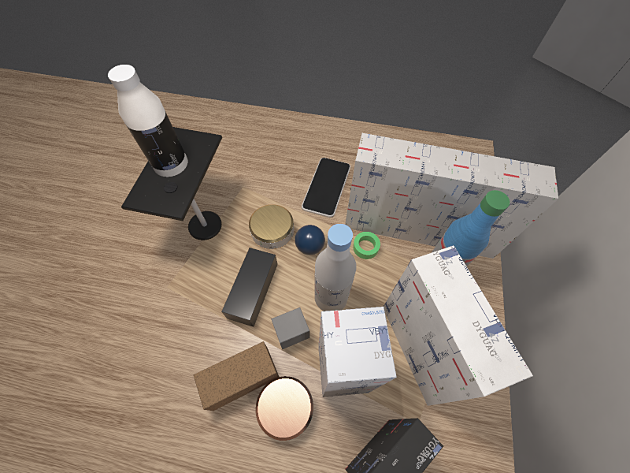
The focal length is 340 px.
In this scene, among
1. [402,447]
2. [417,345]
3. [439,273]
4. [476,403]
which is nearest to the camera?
[402,447]

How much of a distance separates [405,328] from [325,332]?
0.645ft

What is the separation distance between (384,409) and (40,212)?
757 millimetres

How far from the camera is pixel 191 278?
63.3 centimetres

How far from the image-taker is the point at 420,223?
612 mm

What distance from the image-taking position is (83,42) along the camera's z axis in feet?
6.440

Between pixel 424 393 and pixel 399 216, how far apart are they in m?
0.289

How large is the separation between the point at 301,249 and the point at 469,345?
1.076 ft

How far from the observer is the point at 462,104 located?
173.8 cm

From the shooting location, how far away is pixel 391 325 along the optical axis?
0.589 metres

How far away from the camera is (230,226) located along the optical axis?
68.6 centimetres

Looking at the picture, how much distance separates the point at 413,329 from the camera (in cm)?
49.4

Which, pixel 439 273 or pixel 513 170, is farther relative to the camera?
pixel 513 170

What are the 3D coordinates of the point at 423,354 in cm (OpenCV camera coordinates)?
(15.4, 16.7, 48.7)

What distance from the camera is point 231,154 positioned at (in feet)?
2.548

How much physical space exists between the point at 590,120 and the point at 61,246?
2.192 meters

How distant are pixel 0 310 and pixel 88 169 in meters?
0.320

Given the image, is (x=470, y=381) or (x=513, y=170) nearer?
(x=470, y=381)

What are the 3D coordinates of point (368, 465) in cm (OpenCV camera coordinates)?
(6.1, 26.1, 39.2)

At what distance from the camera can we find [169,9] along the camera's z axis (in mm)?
2130

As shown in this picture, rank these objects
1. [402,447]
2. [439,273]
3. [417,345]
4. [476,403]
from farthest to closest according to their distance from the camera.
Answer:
1. [476,403]
2. [417,345]
3. [439,273]
4. [402,447]

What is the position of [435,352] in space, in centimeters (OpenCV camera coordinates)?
(15.6, 15.1, 44.6)
